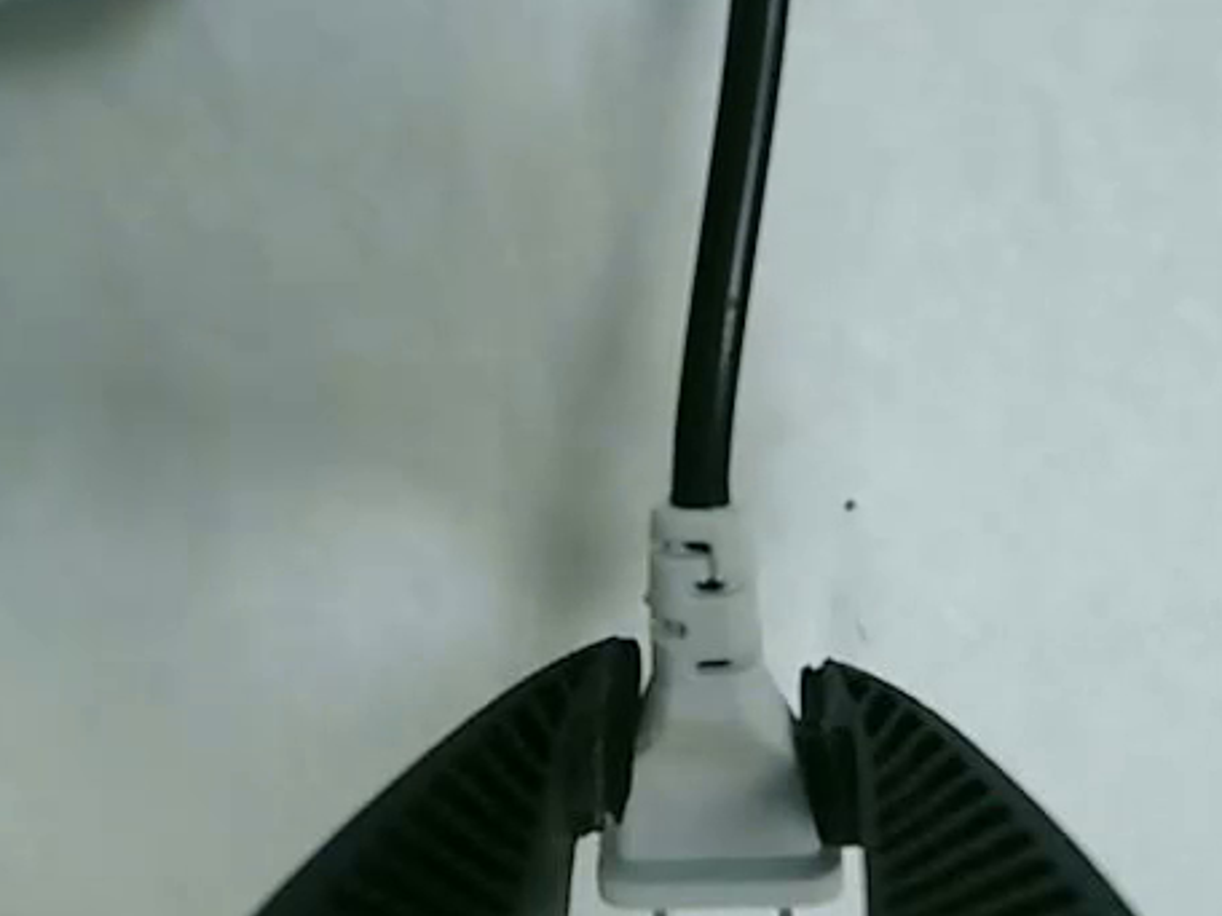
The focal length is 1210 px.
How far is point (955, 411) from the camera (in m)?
0.136
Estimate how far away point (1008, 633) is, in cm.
14.9
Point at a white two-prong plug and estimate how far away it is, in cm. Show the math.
Location: (719, 828)
Edges: (718, 907), (727, 511)
Span in pixels = sqrt((727 - 718)^2 + (907 - 511)^2) = 396 px
Real span: about 3.9 cm
Depth = focal length * real span / span in pixels = 1210 * 3.9 / 396 = 11.9 cm
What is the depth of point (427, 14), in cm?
11.9
